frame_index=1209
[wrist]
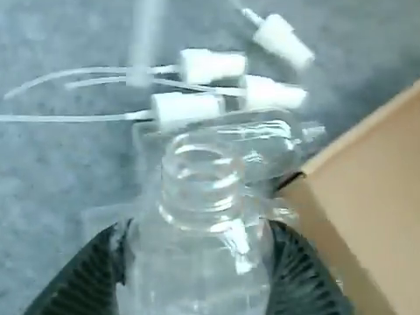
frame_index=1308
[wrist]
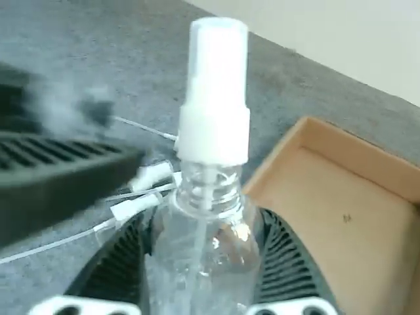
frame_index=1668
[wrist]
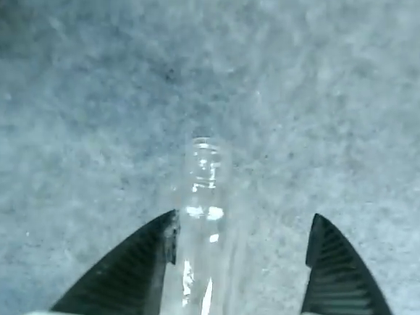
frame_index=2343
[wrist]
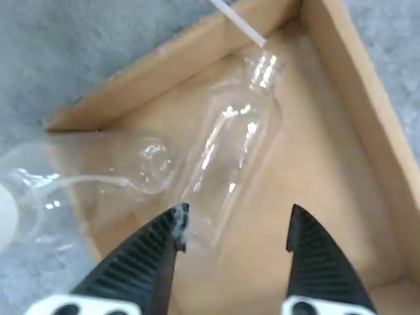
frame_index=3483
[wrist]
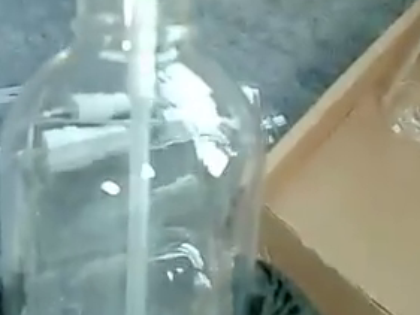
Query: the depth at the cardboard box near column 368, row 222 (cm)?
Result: Somewhere near 28.2 centimeters.
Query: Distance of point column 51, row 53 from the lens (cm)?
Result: Roughly 30.0 centimeters.
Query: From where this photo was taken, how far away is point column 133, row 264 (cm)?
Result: 11.3 centimeters, roughly.
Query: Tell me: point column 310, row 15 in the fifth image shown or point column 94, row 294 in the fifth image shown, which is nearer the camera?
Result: Should be point column 94, row 294 in the fifth image shown.
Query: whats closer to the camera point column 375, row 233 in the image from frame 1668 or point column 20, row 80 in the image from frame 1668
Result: I'd say point column 20, row 80 in the image from frame 1668.
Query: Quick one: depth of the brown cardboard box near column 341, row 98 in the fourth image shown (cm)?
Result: Looks like 15.1 centimeters.
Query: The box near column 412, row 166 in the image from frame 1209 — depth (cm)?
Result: Depth: 26.8 centimeters.
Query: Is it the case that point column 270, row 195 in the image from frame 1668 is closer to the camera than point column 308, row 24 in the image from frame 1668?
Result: No.
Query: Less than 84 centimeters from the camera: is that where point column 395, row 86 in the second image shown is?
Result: Yes.
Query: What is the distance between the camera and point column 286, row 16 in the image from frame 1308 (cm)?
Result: That's 43.1 centimeters.
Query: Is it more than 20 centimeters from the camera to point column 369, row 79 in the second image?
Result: Yes.
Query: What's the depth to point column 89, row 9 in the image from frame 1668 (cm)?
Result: About 13.2 centimeters from the camera.
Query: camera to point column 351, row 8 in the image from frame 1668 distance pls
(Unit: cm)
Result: Close to 12.9 centimeters.
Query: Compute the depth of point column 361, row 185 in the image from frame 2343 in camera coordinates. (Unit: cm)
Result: 15.6 centimeters, roughly.
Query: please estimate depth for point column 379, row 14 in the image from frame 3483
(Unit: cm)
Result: It's roughly 35.2 centimeters from the lens.
